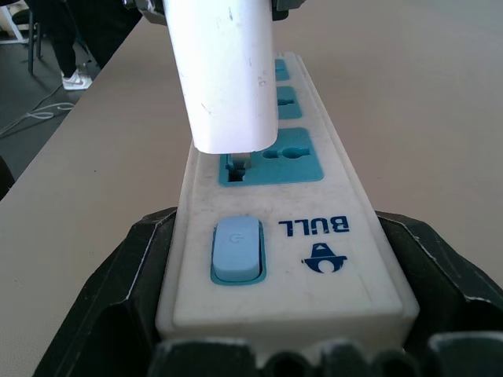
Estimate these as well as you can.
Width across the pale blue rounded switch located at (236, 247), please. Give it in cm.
~1.1 cm.
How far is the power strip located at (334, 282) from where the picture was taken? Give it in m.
~0.067 m.
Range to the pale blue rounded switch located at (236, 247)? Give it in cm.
~7.2 cm.
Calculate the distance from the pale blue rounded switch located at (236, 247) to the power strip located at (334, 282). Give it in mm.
~23 mm.
